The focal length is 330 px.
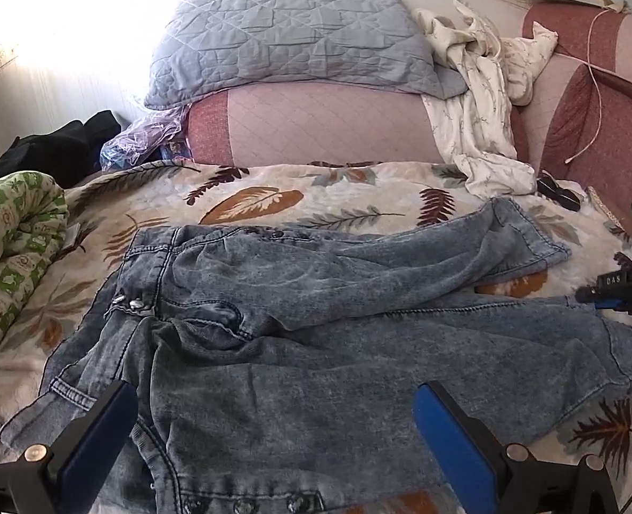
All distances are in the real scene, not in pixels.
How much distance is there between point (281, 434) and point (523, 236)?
42.4cm

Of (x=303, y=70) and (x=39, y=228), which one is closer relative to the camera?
(x=39, y=228)

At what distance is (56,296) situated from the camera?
12.76 inches

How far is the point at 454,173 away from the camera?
60.0 cm

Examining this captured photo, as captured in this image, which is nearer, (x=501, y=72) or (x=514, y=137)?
(x=501, y=72)

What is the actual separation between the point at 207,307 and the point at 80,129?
2.386 feet

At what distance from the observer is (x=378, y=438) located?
0.193m

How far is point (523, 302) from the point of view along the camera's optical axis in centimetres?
30.7

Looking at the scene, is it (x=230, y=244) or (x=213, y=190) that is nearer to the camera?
(x=230, y=244)

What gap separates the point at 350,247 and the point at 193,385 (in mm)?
238

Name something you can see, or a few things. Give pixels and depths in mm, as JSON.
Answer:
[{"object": "leaf-patterned blanket", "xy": [275, 194], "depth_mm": 534}, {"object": "crumpled white garment", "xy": [483, 104], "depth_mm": 573}, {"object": "blue-grey pillow", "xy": [291, 40], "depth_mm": 524}]

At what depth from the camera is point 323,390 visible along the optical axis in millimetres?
225

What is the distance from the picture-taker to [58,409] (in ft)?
0.549

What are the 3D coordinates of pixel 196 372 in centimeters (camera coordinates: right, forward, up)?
(-8.8, 22.1, -8.5)

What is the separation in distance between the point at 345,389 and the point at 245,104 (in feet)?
1.878

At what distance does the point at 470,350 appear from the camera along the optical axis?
258mm

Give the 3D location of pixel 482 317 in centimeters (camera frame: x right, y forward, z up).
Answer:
(16.9, 29.5, -5.6)

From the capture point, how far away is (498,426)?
0.194m
